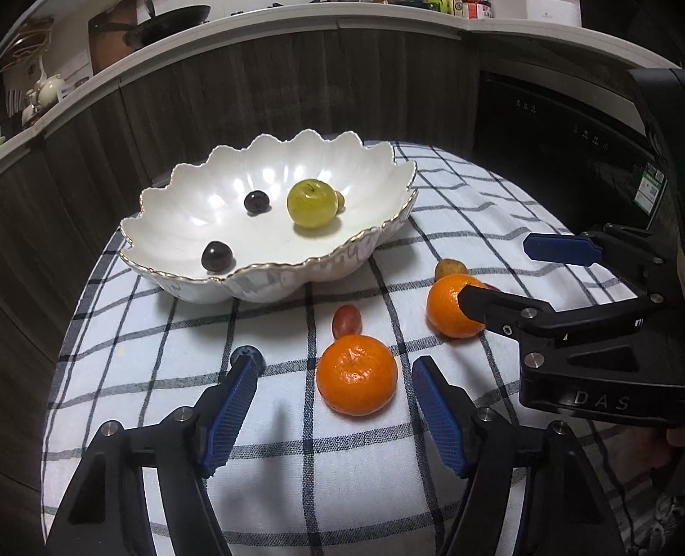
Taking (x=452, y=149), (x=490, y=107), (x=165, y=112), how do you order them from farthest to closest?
1. (x=452, y=149)
2. (x=490, y=107)
3. (x=165, y=112)

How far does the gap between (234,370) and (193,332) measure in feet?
0.388

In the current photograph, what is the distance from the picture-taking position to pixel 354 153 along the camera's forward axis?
31.2 centimetres

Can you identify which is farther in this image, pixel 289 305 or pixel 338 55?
pixel 338 55

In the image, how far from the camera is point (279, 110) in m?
0.620

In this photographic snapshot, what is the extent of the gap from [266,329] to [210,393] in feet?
0.365

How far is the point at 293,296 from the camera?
0.717ft

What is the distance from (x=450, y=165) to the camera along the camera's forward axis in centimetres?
38.1

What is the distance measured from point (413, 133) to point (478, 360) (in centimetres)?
76.2

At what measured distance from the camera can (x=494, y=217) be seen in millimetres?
269

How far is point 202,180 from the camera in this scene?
30.7 centimetres

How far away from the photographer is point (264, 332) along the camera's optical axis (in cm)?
19.4

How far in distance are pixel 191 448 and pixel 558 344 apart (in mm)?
126

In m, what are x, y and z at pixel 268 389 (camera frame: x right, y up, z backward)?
(-0.046, -0.070, -0.160)

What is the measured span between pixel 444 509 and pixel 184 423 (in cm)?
13.2

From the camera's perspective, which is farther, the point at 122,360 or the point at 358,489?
the point at 122,360

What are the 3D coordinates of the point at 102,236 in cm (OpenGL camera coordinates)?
(-84.1, 15.9, -69.1)

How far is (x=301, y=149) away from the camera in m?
0.342

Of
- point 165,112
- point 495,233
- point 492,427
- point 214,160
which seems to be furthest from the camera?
point 165,112

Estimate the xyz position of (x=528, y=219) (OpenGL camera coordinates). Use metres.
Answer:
(0.221, 0.072, -0.270)

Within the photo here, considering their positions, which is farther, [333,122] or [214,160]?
[333,122]

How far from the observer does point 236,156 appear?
330 mm

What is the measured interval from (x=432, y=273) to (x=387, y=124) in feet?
2.131
